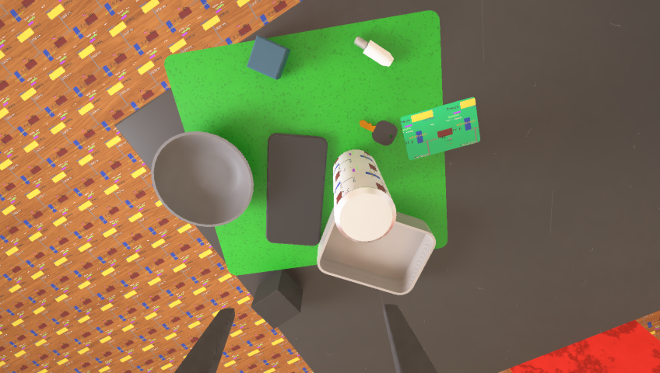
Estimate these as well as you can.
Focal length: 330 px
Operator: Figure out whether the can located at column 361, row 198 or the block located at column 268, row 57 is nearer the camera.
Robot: The can.
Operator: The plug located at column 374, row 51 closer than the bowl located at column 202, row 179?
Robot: Yes.
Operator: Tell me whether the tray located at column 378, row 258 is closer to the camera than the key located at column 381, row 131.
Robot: No.
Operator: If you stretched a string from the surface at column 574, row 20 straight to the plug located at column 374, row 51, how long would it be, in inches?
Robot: Around 8.4in, point to point.
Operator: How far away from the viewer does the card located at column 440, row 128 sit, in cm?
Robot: 39.0cm.
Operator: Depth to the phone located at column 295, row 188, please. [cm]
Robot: Maybe 40.8cm.
